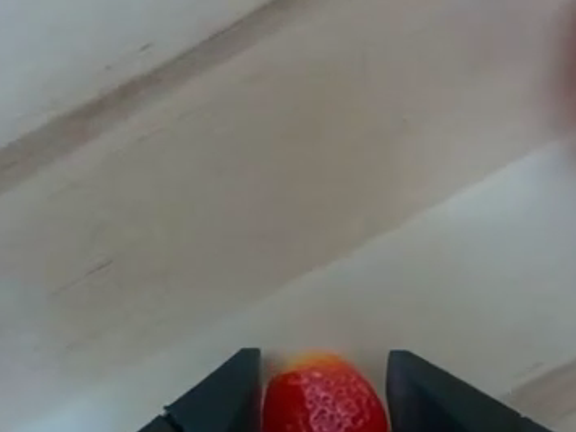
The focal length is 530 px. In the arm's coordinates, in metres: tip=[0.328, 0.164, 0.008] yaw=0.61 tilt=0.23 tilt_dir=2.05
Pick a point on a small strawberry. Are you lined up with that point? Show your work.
Small strawberry: at (321, 419)
Where the gripper would land: (326, 371)
Offset right in the image ≈ -0.002 m
Offset up in the image ≈ -0.007 m
Image right, in the arm's axes = (cos(yaw), sin(yaw)) = (cos(0.61), sin(0.61)) = (0.820, 0.573)
Image up, in the arm's axes = (-sin(yaw), cos(yaw)) = (-0.573, 0.820)
Move = offset right * image right + offset up * image up = -0.002 * (0.820, 0.573) + (-0.007) * (-0.573, 0.820) = (0.002, -0.007) m
Goal = tip + move = (0.328, 0.164) + (0.002, -0.007) = (0.330, 0.157) m
Length of the move = sqrt(0.002^2 + (-0.007)^2) = 0.007 m
Lined up (within 0.02 m)? 0.007 < 0.02, so yes
